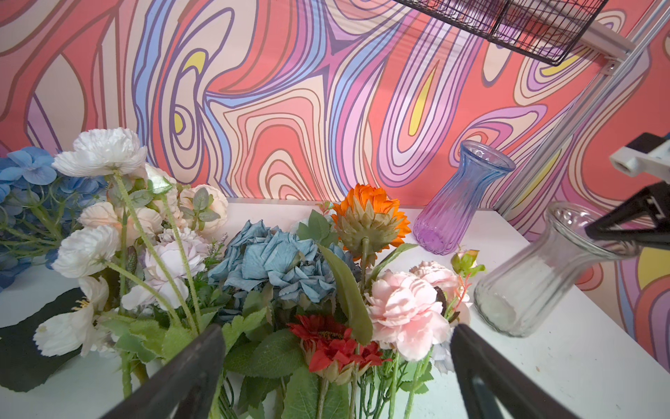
gap between jaw tips and the red gerbera seen at (329, 345)? Measure in millimeters. Tell me briefly.
Approximately 124 mm.
gripper-frame offset to the green stem seen at (117, 175)? Measure in millimeters. Tell me briefly.
Should be 200 mm left, 15 mm up and 145 mm forward.
